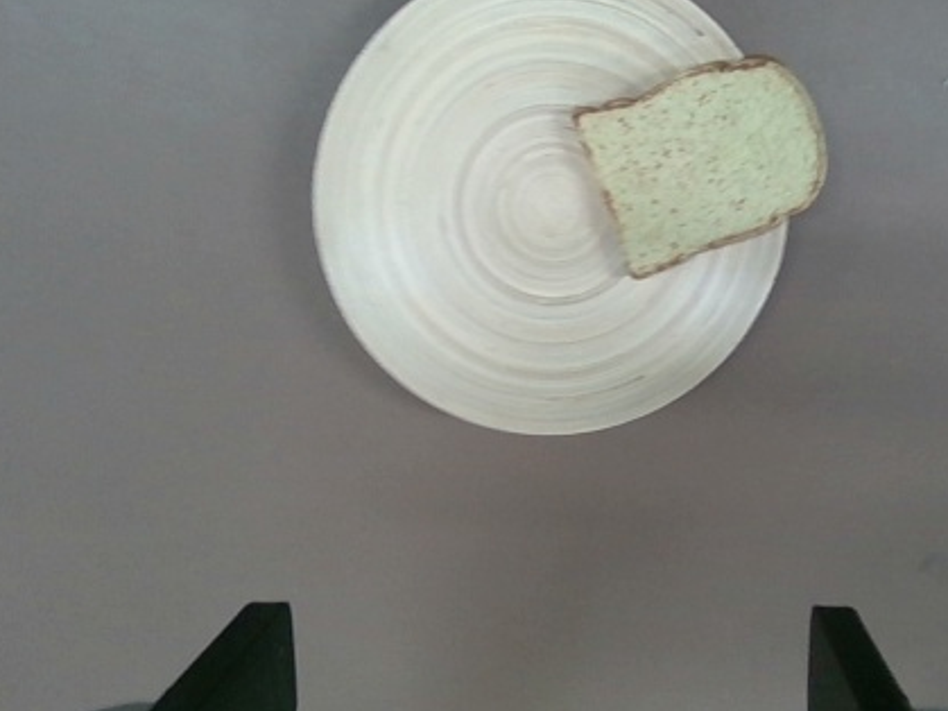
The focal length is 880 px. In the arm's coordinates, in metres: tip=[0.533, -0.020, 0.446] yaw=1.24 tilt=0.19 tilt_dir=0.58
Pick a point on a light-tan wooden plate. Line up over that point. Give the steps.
Light-tan wooden plate: pixel (462, 204)
Spot straight below the gripper: (493, 290)
Gap right in the image: about -0.018 m
Gap up in the image: about 0.057 m
Image right, in the arm's axes = (cos(yaw), sin(yaw)) = (cos(1.24), sin(1.24)) = (0.325, 0.946)
Image up, in the arm's axes = (-sin(yaw), cos(yaw)) = (-0.946, 0.325)
Move = gap right * image right + gap up * image up = -0.018 * (0.325, 0.946) + 0.057 * (-0.946, 0.325) = (-0.060, 0.001) m
Target = tip + move = (0.533, -0.020) + (-0.060, 0.001) = (0.473, -0.019) m
Distance to move = sqrt((-0.060)^2 + 0.001^2) = 0.060 m
Already lined up (within 0.02 m)? 0.060 >= 0.02, so no
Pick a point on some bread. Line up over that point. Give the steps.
Bread: pixel (702, 164)
Spot straight below the gripper: (493, 290)
Gap right in the image: about 0.135 m
Gap up in the image: about 0.081 m
Image right, in the arm's axes = (cos(yaw), sin(yaw)) = (cos(1.24), sin(1.24)) = (0.325, 0.946)
Image up, in the arm's axes = (-sin(yaw), cos(yaw)) = (-0.946, 0.325)
Move = gap right * image right + gap up * image up = 0.135 * (0.325, 0.946) + 0.081 * (-0.946, 0.325) = (-0.033, 0.154) m
Target = tip + move = (0.533, -0.020) + (-0.033, 0.154) = (0.500, 0.134) m
Distance to move = sqrt((-0.033)^2 + 0.154^2) = 0.157 m
Already lined up (within 0.02 m)? 0.157 >= 0.02, so no
